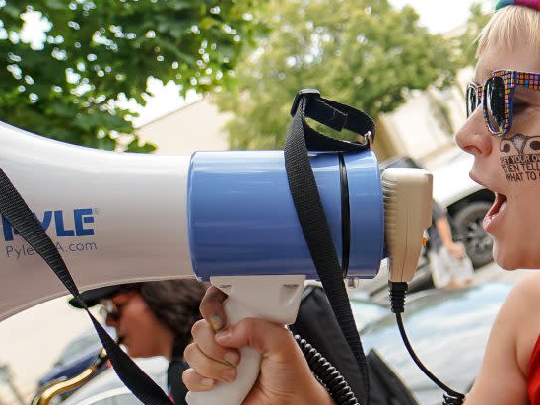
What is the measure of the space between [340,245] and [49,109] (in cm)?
180

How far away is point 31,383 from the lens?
17626mm

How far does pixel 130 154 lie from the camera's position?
1123mm

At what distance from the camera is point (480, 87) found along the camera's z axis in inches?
45.9

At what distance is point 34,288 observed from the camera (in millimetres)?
1098

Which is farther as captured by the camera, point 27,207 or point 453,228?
point 453,228

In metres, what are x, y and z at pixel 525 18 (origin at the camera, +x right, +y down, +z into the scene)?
(0.46, -0.33, 1.13)

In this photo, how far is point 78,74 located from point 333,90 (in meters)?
13.5

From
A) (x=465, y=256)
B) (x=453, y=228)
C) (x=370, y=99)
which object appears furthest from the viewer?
(x=370, y=99)

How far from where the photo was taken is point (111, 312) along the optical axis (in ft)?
7.17

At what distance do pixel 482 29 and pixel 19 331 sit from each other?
20.5 m

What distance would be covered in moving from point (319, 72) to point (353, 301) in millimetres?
12539

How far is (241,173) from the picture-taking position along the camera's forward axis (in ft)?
3.53

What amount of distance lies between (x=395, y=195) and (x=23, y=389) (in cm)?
1799

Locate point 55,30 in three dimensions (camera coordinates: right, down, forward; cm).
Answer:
(-81, -66, 249)

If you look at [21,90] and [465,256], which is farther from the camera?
[465,256]

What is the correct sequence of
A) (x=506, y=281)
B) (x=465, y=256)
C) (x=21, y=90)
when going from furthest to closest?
(x=465, y=256), (x=506, y=281), (x=21, y=90)

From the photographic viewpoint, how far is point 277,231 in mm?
1060

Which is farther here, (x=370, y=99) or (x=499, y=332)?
(x=370, y=99)

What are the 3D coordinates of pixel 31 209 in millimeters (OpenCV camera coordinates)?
(-372, 10, 1041)

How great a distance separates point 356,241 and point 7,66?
1.81 m

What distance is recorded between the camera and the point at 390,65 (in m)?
16.2

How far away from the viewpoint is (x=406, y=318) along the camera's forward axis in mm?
3707
